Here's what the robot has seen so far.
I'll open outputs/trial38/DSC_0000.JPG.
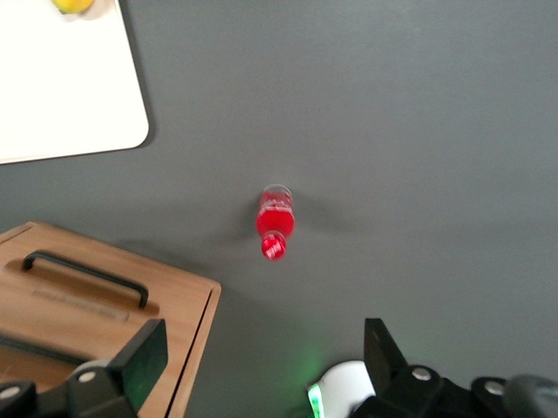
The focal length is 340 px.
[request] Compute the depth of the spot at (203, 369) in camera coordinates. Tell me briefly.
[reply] Depth: 25.6 inches.
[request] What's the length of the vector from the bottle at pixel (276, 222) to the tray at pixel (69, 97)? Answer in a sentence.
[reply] They're about 13.8 inches apart.
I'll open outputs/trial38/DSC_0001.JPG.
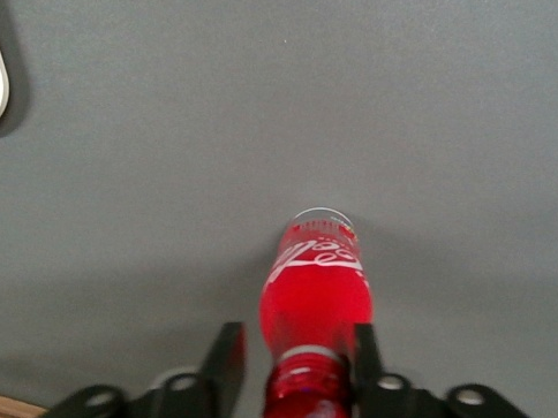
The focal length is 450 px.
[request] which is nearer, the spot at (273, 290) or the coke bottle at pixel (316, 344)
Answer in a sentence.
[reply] It looks like the coke bottle at pixel (316, 344) is nearer.
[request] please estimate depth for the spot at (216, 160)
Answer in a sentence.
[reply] It's roughly 11.7 inches from the lens.
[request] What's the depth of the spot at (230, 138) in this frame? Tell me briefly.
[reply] Roughly 11.6 inches.
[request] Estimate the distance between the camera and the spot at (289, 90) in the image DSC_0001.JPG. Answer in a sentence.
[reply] It's roughly 11.2 inches from the lens.
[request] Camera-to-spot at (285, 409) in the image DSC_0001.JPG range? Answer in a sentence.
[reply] The spot at (285, 409) in the image DSC_0001.JPG sits about 4.6 inches away.
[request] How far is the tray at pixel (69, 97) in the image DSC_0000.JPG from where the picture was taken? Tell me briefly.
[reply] 18.9 inches, roughly.
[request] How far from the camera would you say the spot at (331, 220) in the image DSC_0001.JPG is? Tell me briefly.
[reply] 10.8 inches.
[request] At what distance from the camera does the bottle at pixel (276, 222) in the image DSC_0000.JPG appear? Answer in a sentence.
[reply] I'd say 17.2 inches.
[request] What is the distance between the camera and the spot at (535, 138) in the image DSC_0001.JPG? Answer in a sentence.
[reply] It's 11.0 inches away.
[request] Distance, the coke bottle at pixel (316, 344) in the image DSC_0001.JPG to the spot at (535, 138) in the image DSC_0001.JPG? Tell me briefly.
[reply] roughly 9.1 inches
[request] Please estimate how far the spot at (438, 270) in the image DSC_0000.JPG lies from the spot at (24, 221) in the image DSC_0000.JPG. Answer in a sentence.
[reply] I'd say 27.7 inches.
